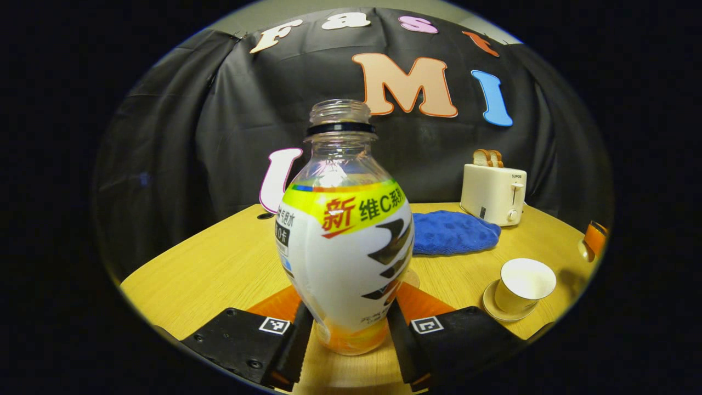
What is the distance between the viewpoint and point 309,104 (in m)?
0.514

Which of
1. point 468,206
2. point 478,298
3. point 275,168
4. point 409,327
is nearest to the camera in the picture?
point 409,327

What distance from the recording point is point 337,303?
71 millimetres

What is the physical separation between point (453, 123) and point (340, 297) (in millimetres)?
632

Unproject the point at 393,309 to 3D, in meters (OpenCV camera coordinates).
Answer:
(0.027, 0.079, 0.090)

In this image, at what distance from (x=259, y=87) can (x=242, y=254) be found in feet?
2.254

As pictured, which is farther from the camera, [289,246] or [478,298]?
[478,298]

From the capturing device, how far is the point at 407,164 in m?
0.525

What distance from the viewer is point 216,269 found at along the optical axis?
0.221m

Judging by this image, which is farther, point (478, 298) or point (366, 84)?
point (366, 84)

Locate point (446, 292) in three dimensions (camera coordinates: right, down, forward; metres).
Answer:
(0.117, 0.126, 0.165)

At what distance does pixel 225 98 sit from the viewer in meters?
0.466

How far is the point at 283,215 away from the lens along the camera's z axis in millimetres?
72

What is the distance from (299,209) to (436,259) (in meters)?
0.251

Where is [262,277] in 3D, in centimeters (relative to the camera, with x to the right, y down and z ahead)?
(-13.4, 13.1, 22.0)

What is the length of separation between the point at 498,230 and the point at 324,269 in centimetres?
37.1

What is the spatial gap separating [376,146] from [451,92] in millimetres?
372

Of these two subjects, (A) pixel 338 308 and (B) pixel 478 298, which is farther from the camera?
(B) pixel 478 298

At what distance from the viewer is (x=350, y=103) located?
0.074 m

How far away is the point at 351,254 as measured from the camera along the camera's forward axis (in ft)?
0.208

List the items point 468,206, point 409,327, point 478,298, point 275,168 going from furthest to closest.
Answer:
point 275,168, point 468,206, point 478,298, point 409,327

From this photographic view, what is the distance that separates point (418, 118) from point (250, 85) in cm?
67.5

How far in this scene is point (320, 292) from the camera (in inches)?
2.70
